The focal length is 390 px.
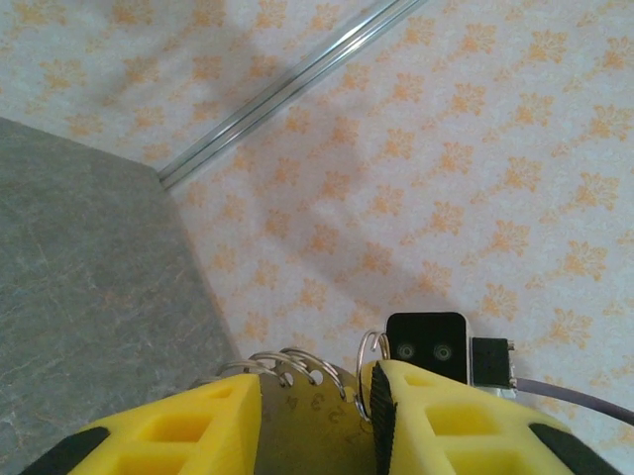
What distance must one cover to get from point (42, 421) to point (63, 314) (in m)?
0.114

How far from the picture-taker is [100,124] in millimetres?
587

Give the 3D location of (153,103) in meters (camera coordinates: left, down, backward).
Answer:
(0.247, -0.210, -0.601)

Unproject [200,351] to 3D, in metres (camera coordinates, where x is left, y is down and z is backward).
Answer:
(0.167, 0.170, -0.582)

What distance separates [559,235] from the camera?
1.752 ft

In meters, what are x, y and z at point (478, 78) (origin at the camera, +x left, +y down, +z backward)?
(-0.254, -0.244, -0.589)

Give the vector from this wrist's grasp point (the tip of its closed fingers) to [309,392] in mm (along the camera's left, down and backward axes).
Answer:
(2, 6, -10)

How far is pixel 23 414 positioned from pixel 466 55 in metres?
0.709

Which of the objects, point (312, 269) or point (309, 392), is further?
point (312, 269)

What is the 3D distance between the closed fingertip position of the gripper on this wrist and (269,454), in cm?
2.3

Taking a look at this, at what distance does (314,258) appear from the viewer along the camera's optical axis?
0.663m

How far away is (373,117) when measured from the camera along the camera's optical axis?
644 millimetres

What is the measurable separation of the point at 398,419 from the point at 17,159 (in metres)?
0.579

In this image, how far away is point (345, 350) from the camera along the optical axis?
630mm

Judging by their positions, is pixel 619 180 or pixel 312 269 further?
pixel 312 269

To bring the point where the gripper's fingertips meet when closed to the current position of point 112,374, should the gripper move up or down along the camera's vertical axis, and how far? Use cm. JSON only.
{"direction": "down", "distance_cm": 11.9}

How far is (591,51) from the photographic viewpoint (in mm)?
537

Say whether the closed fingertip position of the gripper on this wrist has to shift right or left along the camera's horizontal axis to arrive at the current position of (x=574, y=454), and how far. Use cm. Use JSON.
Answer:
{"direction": "right", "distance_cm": 3.6}

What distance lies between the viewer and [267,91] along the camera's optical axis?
0.690 metres

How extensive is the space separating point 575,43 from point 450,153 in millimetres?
223

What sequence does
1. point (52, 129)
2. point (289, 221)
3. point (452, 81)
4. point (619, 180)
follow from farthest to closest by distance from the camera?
point (289, 221) → point (452, 81) → point (52, 129) → point (619, 180)

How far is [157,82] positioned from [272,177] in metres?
0.239

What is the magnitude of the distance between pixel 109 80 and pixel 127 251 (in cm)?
23.8

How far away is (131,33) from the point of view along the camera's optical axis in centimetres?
48.5

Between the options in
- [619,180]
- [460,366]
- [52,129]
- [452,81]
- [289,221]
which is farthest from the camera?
[289,221]

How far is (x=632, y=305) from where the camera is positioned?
49.7 centimetres

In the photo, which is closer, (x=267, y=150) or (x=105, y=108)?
(x=105, y=108)
